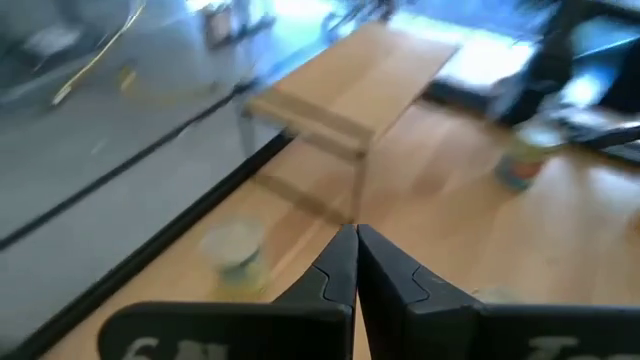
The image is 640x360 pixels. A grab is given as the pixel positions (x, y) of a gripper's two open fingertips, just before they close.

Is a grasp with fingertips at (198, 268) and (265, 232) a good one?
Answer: Yes

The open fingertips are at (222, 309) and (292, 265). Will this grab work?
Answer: No

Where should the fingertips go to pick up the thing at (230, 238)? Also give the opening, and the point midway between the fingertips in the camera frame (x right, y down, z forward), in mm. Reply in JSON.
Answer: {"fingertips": [[199, 269], [271, 242]], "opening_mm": 87, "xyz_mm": [-101, 85, 382]}

